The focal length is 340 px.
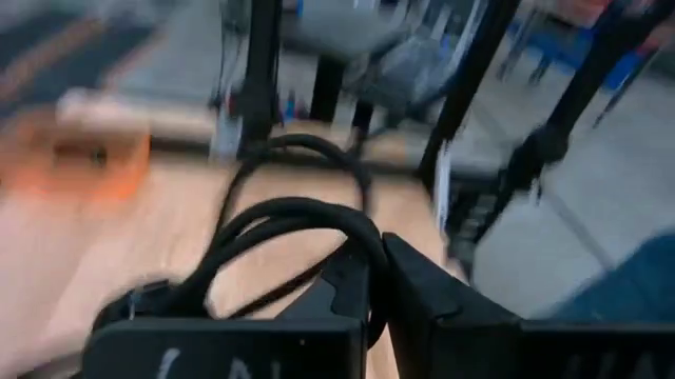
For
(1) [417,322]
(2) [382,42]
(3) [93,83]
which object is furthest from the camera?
(3) [93,83]

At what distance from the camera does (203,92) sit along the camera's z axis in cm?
248.4

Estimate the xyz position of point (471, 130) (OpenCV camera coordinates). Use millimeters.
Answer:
(1219, -581, 3152)

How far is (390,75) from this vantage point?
94.0cm

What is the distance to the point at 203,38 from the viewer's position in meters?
3.22

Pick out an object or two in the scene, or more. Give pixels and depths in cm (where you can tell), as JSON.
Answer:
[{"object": "black USB-C cable", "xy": [286, 215]}, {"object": "coil", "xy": [358, 234], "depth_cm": 9.0}]

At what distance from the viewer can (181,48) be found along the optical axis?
294.4cm

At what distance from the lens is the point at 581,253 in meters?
2.14

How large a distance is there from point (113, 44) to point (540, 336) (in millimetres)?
3468

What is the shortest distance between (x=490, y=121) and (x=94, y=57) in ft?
11.34

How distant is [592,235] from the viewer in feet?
7.55

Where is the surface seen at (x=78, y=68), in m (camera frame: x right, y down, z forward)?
(-1.808, -0.856, 2.332)

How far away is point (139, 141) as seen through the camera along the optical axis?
57.3cm

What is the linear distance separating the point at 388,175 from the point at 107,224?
1.674 ft

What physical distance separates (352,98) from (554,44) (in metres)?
4.34

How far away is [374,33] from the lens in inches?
41.46

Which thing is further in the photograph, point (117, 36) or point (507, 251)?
point (117, 36)

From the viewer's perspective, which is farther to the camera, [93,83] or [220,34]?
[220,34]
